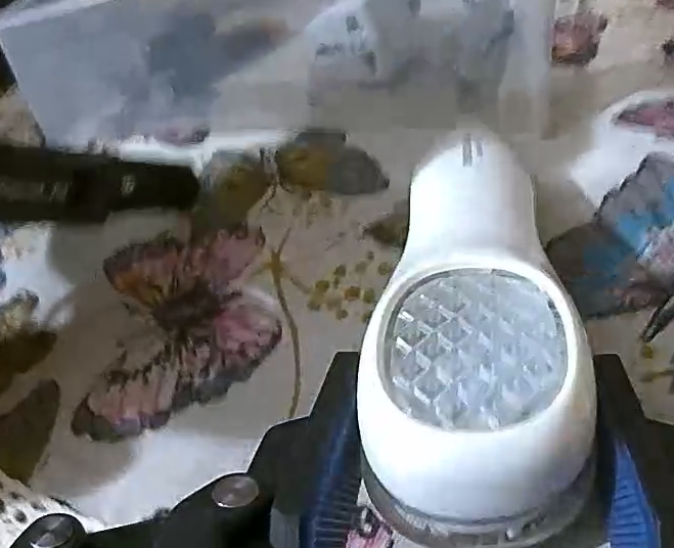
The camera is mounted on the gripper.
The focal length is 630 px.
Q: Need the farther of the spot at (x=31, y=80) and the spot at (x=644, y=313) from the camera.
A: My answer is the spot at (x=31, y=80).
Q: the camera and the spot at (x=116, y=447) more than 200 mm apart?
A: no
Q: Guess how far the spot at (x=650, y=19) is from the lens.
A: Looks like 248 mm.
